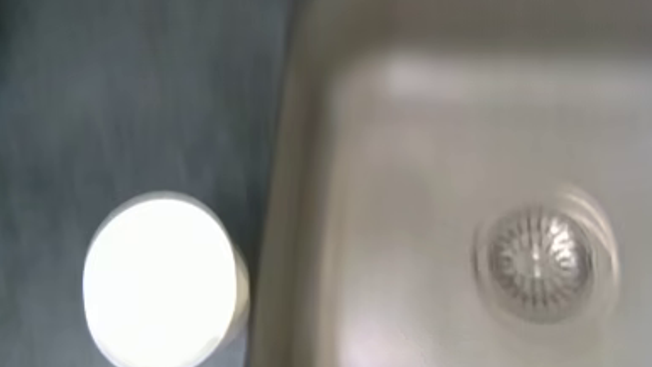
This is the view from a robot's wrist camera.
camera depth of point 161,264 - 25.6cm
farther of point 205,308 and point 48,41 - point 48,41
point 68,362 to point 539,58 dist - 35.5cm
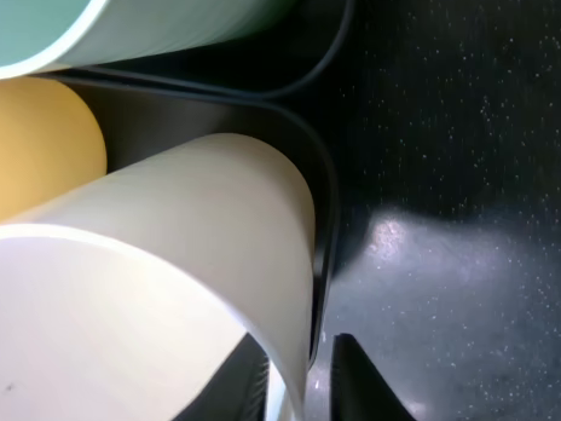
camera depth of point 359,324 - 15.8cm
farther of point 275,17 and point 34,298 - point 275,17
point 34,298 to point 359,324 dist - 11.2cm
